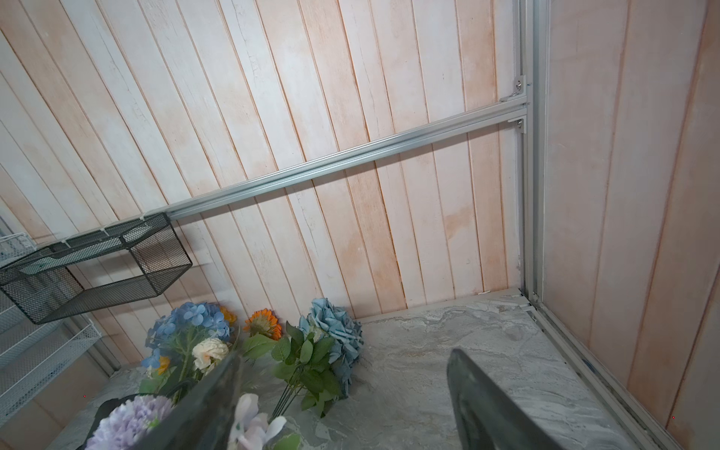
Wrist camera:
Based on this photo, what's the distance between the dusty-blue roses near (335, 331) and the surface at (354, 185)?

28.3 centimeters.

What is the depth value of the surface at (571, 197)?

42.1 centimeters.

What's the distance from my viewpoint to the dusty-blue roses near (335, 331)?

48.9 centimeters.

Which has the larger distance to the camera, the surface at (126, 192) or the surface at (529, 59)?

The surface at (126, 192).

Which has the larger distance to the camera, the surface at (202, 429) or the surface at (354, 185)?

The surface at (354, 185).

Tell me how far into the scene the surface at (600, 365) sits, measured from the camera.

43.5 centimeters.

